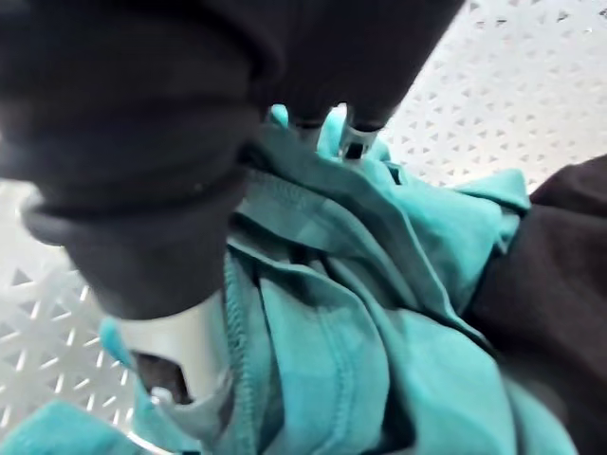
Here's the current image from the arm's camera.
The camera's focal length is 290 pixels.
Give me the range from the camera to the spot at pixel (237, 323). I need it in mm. 85 millimetres
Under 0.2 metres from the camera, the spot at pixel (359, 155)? yes
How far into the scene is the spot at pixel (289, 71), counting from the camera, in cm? 6.5 centimetres
